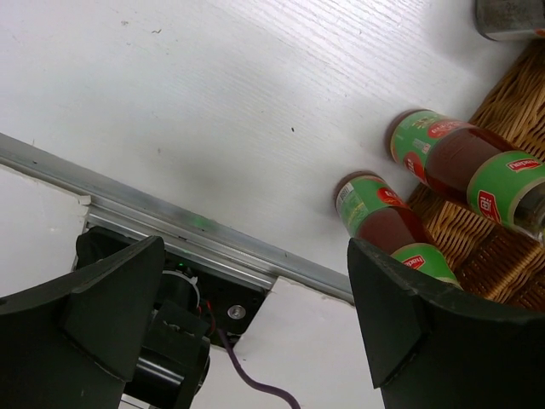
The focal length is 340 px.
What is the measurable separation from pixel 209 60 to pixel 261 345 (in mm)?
323

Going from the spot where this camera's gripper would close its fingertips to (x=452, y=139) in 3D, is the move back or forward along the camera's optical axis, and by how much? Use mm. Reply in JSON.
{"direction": "forward", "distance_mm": 68}

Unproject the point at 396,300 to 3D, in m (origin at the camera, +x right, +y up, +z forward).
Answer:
(0.036, -0.026, 0.092)

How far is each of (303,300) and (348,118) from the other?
205mm

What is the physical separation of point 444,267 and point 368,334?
100 millimetres

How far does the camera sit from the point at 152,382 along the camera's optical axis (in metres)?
0.23

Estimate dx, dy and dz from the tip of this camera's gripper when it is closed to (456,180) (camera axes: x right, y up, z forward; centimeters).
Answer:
(12.2, 3.4, 5.4)

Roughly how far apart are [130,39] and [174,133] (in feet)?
0.27

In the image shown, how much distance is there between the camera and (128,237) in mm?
345

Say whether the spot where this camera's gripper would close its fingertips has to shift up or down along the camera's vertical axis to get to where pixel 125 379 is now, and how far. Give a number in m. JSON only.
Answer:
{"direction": "down", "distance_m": 0.042}

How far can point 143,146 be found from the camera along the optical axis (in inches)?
12.02

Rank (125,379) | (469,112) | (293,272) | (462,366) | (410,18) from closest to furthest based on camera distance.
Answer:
(462,366) < (125,379) < (410,18) < (469,112) < (293,272)

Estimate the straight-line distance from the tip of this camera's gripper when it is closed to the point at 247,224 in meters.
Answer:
0.19

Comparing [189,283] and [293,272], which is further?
[293,272]

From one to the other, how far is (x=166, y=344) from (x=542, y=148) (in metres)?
0.37

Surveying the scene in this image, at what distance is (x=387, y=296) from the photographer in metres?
0.10

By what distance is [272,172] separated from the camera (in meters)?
0.32

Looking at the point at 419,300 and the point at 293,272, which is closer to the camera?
the point at 419,300

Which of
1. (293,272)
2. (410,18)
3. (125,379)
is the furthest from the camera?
(293,272)

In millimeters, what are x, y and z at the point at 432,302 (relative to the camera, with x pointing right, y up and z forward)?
(38, -22, 75)

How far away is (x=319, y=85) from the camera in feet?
0.94

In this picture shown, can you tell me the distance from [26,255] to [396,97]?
397mm

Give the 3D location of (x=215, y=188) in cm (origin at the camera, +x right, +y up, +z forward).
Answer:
(-4.9, 1.8, 32.4)

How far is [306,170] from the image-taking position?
12.54 inches

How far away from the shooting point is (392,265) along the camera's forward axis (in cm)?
10.6

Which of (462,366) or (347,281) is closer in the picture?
(462,366)

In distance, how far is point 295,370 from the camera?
1.409 ft
